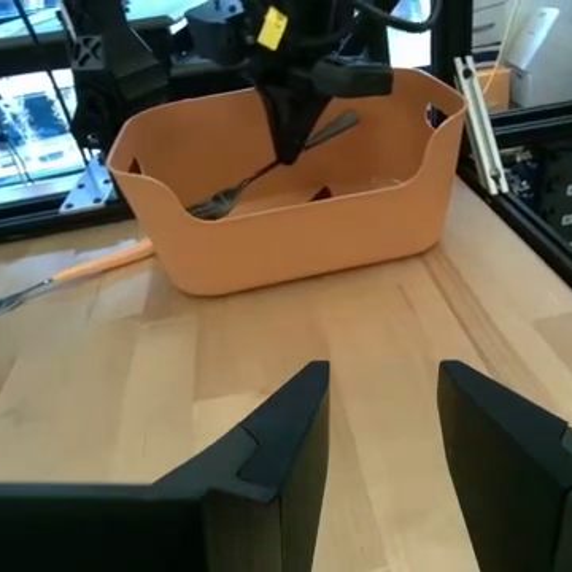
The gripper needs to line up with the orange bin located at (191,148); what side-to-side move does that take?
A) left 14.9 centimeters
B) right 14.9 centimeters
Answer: A
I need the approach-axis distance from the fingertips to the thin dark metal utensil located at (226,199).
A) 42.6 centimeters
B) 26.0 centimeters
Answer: A
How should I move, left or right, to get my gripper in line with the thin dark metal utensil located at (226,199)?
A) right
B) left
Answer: B
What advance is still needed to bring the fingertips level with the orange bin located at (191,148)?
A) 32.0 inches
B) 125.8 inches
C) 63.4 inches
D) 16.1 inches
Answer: D
